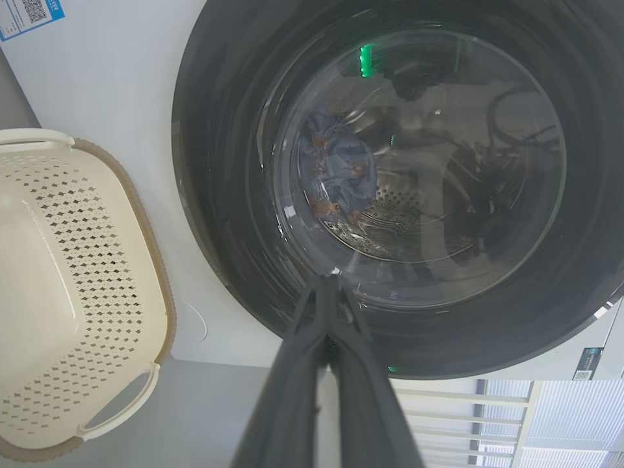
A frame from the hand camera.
1. How long would a straight line from pixel (558, 145) to pixel (327, 249) be?
A. 48.7 centimetres
B. 27.6 centimetres
B.
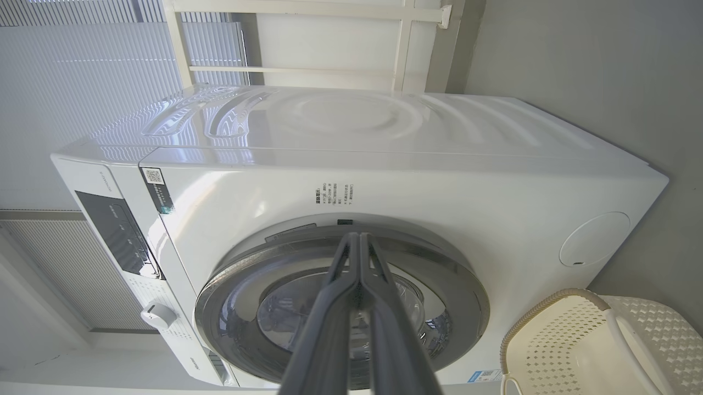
2. How long would a straight line from pixel (502, 46) to pixel (465, 66) be?
A. 101.3 centimetres
B. 31.0 centimetres
C. 17.1 centimetres
D. 56.0 centimetres
C.
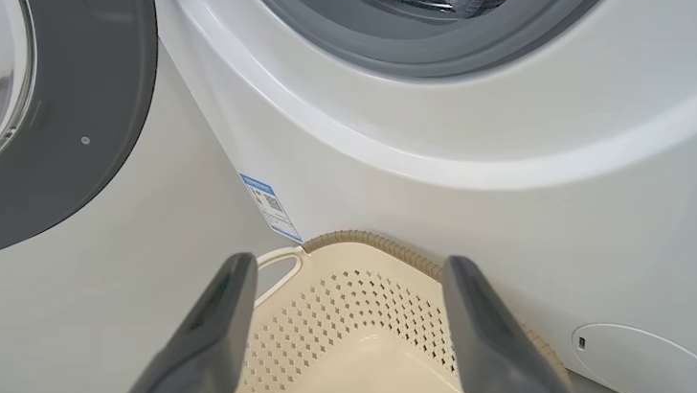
3. How long would a straight line from pixel (611, 189) to pixel (57, 339) be?
A. 276.6 centimetres
B. 71.5 centimetres
C. 140.7 centimetres
D. 36.4 centimetres
B.
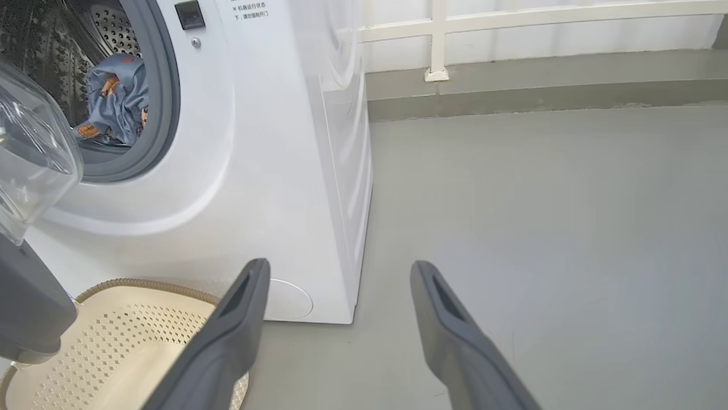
4. How long would a straight line from pixel (505, 65) to pixel (40, 69) be?
A. 112.1 centimetres
B. 78.0 centimetres
C. 231.7 centimetres
D. 161.2 centimetres
A.
